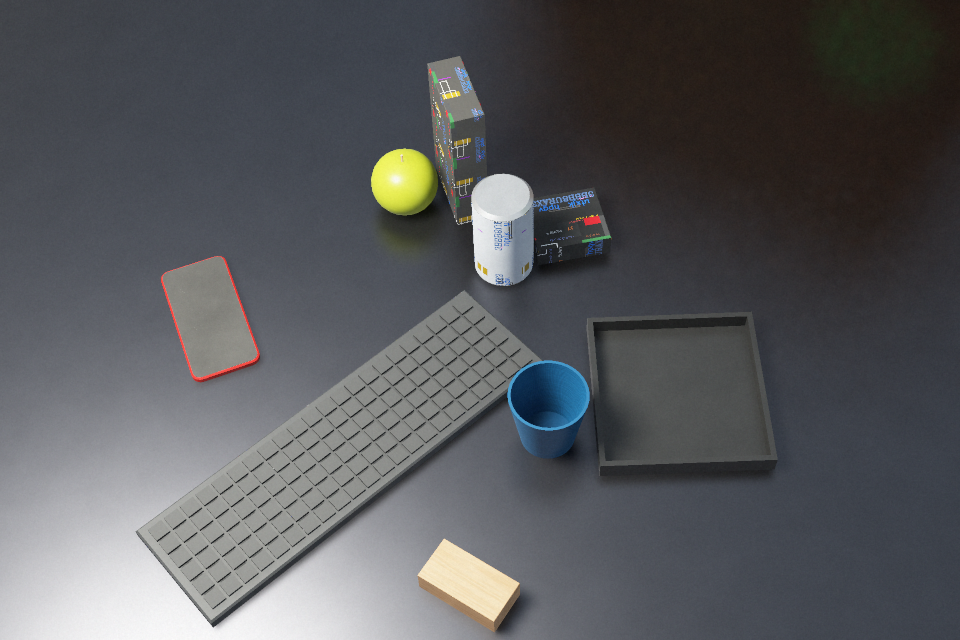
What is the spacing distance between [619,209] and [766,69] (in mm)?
298

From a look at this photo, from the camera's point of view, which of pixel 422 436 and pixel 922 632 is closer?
pixel 922 632

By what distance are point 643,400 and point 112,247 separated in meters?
0.636

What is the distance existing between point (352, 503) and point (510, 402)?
18.7 cm

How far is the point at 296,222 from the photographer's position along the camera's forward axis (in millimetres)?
1542

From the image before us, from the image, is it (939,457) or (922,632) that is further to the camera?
(939,457)

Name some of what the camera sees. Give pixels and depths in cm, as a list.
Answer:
- cup (548, 406): 137.5 cm
- phone (210, 319): 145.6 cm

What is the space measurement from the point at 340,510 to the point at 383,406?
0.124 meters

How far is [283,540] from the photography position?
1295mm

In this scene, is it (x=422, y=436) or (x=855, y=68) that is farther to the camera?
(x=855, y=68)

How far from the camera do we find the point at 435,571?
1257 millimetres

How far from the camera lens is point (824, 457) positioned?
1.345 metres

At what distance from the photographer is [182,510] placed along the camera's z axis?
1.317 meters

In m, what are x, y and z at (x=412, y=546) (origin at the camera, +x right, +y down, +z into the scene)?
(-0.067, 0.223, 1.303)

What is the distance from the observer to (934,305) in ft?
4.752

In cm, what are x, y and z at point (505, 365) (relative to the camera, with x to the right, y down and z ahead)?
(2.7, 4.8, 140.0)

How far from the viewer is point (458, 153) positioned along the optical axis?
1433 mm

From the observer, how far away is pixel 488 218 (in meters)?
1.385
